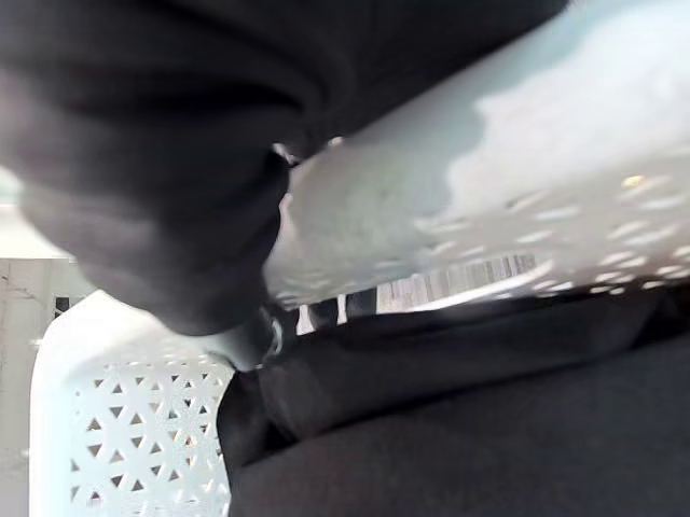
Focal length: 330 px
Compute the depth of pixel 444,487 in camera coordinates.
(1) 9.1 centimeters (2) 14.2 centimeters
(1) 9.1 centimeters
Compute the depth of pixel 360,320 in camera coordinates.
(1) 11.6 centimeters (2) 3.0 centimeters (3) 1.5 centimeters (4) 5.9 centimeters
(1) 11.6 centimeters
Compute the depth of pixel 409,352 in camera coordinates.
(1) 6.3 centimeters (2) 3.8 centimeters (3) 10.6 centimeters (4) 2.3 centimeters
(3) 10.6 centimeters
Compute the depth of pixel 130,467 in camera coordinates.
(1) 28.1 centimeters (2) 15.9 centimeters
(2) 15.9 centimeters
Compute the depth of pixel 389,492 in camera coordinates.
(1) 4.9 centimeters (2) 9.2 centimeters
(2) 9.2 centimeters
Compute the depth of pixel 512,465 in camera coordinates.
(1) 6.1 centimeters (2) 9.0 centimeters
(2) 9.0 centimeters
